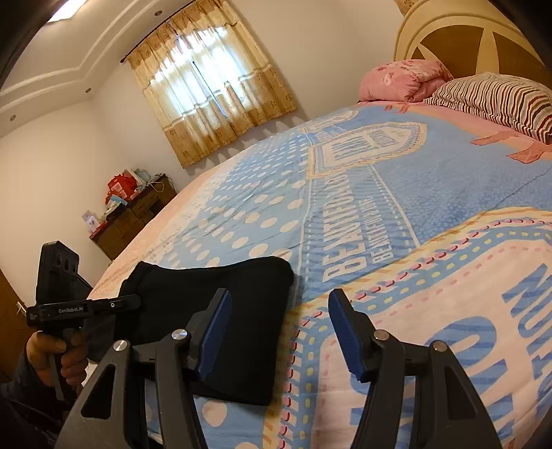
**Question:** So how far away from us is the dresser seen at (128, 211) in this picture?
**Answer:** Approximately 1.80 meters.

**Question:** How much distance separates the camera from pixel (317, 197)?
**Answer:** 0.35 meters, roughly.

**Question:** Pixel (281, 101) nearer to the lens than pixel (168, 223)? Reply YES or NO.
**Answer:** NO.

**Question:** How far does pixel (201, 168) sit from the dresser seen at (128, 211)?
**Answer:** roughly 1.05 meters

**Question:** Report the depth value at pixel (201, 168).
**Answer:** About 2.42 meters.

